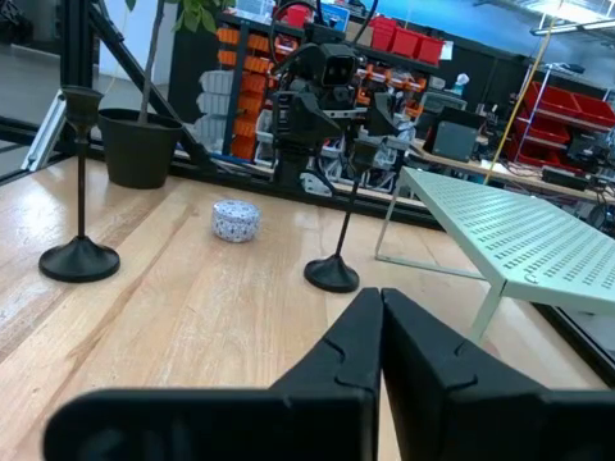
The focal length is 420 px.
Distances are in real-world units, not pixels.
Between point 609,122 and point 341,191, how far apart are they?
3.849 meters

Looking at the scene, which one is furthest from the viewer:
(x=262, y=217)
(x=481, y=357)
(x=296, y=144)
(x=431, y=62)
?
(x=431, y=62)

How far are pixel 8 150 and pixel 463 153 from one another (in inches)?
84.92

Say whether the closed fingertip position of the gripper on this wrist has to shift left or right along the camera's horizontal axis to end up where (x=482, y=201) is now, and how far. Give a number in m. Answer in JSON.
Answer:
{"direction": "right", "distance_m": 0.184}

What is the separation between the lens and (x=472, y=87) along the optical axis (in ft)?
14.579

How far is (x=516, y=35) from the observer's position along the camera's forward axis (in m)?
4.310

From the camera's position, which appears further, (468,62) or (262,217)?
(468,62)

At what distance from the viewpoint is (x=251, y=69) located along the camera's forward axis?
8.625ft

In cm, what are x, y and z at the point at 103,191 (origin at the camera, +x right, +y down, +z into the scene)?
(-28.9, -5.6, 60.9)

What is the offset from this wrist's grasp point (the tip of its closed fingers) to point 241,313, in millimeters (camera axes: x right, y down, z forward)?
(-81, 60, 296)

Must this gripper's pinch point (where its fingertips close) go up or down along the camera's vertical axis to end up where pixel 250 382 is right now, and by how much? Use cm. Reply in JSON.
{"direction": "down", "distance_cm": 9.8}

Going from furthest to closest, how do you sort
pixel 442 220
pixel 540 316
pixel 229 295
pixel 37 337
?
pixel 540 316
pixel 229 295
pixel 442 220
pixel 37 337

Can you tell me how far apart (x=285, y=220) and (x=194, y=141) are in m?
0.217

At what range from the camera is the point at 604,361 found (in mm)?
430

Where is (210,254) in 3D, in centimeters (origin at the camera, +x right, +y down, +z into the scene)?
(-11.4, 2.8, 50.1)

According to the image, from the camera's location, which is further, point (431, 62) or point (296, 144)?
point (431, 62)

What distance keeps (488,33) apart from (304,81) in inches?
181.40

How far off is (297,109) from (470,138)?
2.034 metres

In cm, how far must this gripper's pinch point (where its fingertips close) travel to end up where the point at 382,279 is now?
43.6

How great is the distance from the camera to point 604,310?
270 mm

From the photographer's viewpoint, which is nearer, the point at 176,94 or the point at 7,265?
the point at 7,265

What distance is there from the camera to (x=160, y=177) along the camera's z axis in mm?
642

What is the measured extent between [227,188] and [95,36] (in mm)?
307

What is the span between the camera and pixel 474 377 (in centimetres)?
5.9

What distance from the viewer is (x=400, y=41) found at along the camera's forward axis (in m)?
2.176

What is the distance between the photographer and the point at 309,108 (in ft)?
1.697

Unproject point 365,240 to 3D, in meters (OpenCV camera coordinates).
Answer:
(0.093, 0.015, 0.654)
